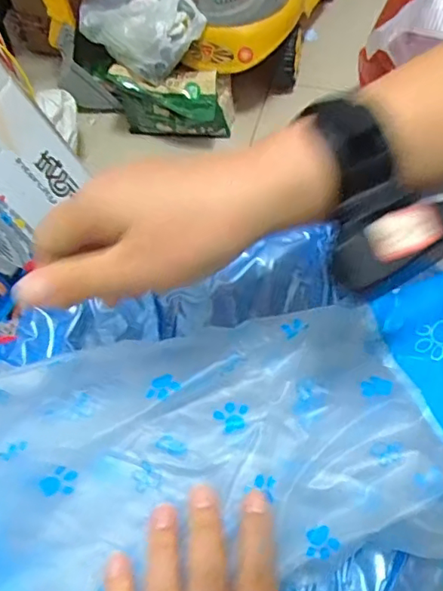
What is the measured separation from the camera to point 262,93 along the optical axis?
3.399ft

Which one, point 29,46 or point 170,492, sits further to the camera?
point 29,46

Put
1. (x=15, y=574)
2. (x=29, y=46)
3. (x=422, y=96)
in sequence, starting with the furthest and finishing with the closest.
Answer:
(x=29, y=46) > (x=15, y=574) > (x=422, y=96)

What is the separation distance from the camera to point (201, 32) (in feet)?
2.974

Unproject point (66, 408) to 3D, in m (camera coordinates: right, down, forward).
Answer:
(-0.092, 0.067, 0.328)

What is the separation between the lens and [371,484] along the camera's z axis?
0.986 ft

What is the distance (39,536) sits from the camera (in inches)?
12.21

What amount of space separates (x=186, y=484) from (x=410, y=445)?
12.8 centimetres

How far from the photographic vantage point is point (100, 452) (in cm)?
31.6

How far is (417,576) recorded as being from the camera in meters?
0.294

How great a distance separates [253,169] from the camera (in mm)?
248

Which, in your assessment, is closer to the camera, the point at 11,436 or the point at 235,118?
the point at 11,436

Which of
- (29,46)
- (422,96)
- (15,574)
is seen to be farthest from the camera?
(29,46)

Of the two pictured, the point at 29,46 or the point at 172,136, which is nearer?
the point at 172,136

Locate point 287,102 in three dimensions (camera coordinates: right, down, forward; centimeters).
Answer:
(13.3, -38.6, 107.9)

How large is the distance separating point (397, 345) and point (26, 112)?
1.910ft

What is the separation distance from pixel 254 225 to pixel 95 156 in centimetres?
88.0

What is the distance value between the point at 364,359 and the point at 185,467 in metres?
0.131

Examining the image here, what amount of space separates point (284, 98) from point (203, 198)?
0.912m

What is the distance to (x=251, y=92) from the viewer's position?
3.349ft

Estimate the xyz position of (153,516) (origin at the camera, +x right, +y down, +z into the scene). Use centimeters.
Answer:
(-3.6, 11.8, 29.7)

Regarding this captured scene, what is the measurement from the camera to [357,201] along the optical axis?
260mm

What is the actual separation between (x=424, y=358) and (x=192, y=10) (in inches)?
30.32
